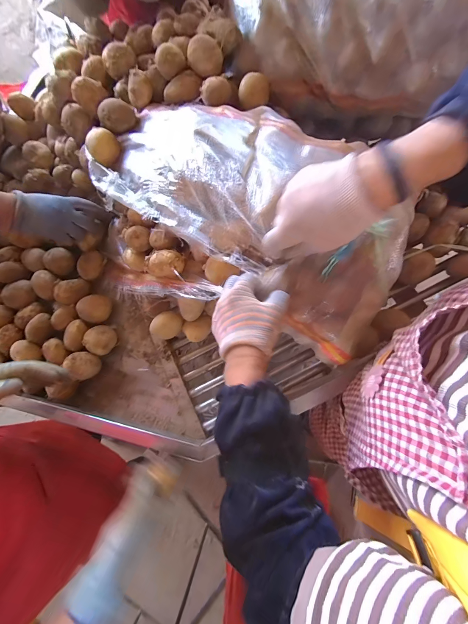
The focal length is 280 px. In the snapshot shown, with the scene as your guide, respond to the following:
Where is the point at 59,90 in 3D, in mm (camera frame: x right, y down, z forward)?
(-339, -430, 536)

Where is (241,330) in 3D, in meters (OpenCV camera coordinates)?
(0.009, 0.022, 0.317)

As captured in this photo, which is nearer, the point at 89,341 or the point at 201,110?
the point at 201,110

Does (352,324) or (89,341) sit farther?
(89,341)

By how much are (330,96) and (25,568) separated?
929 millimetres

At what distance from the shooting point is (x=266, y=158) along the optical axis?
38.8 cm

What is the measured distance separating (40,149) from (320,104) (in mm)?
603

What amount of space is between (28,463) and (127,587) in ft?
3.332

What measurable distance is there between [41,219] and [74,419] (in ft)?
1.204

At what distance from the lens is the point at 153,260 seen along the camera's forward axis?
0.456 metres

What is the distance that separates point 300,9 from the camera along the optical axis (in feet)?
1.420

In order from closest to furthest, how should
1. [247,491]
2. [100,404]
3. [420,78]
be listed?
[247,491] → [420,78] → [100,404]

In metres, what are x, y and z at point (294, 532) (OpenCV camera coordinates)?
(0.052, 0.189, 0.237)

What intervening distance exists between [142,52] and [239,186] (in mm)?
412

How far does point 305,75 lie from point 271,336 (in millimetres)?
468

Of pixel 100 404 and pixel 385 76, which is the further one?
pixel 100 404

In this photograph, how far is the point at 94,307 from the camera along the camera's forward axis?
0.555 meters

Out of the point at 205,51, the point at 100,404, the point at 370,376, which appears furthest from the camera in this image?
the point at 100,404

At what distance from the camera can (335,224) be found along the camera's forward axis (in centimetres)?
25.8

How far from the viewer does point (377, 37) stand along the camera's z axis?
1.297 feet

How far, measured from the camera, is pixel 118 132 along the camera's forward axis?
0.507m

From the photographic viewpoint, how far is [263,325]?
1.025 feet

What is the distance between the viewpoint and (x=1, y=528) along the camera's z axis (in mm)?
409
